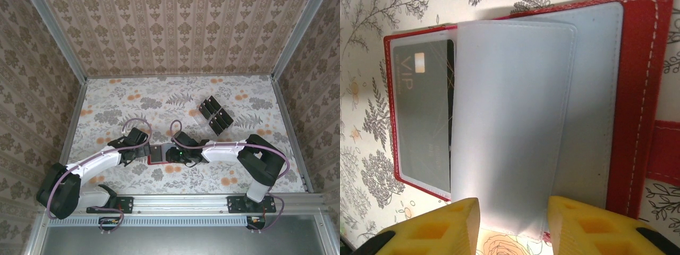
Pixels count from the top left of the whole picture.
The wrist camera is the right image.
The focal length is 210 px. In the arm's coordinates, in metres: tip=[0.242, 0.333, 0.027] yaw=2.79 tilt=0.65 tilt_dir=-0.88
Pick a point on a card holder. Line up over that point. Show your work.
Card holder: pixel (638, 79)
Spot straight below the gripper: (521, 200)
Gap right in the picture ≈ 0.044 m
Gap up in the picture ≈ 0.054 m
Picture right, in the arm's axes = (cos(yaw), sin(yaw)) = (cos(2.79), sin(2.79)) = (-0.939, 0.344)
Picture up, in the arm's axes = (-sin(yaw), cos(yaw)) = (-0.344, -0.939)
Move = gap right * picture right + gap up * picture up = 0.044 * (-0.939, 0.344) + 0.054 * (-0.344, -0.939) = (-0.060, -0.036) m
Target = tip + move = (0.242, 0.333) + (-0.060, -0.036) = (0.182, 0.297) m
Distance to move = sqrt((-0.060)^2 + (-0.036)^2) = 0.070 m
Lined up before moving (within 0.02 m)? 0.070 >= 0.02, so no
